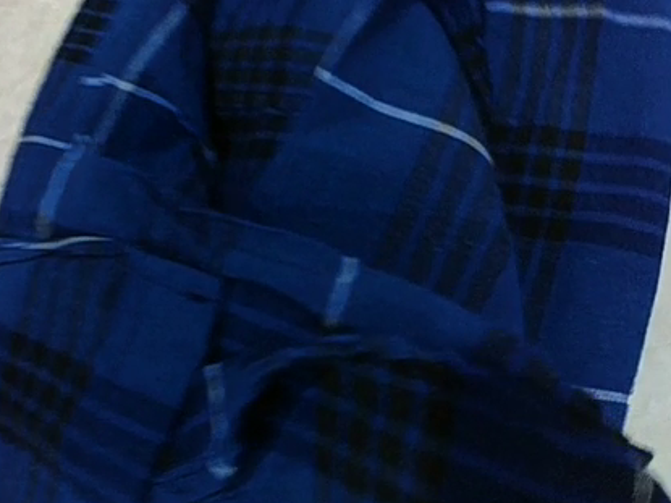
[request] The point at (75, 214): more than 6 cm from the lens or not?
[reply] Yes
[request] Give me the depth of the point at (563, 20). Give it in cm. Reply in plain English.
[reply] The range from the camera to the point at (563, 20) is 16.8 cm.
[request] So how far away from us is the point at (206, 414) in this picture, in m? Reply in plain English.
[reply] The camera is separated from the point at (206, 414) by 0.140 m.
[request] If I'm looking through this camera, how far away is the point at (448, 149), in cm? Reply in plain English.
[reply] From where the picture was taken, the point at (448, 149) is about 14.5 cm away.
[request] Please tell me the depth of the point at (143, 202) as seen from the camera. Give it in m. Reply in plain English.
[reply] Looking through the camera, the point at (143, 202) is about 0.156 m away.
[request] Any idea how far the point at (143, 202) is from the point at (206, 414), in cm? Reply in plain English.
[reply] As the crow flies, the point at (143, 202) to the point at (206, 414) is 6.4 cm.
